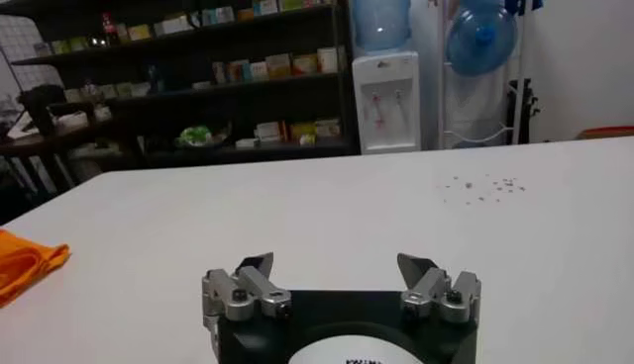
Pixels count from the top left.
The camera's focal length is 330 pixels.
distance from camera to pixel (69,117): 183.1cm
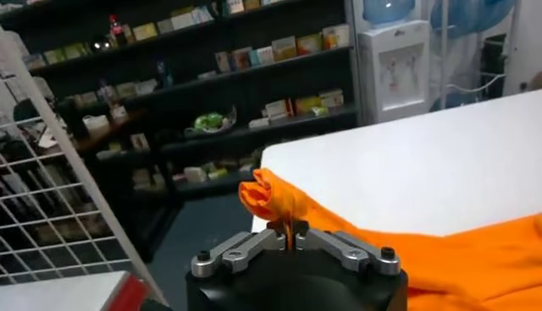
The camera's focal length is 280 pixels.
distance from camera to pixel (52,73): 199.9cm
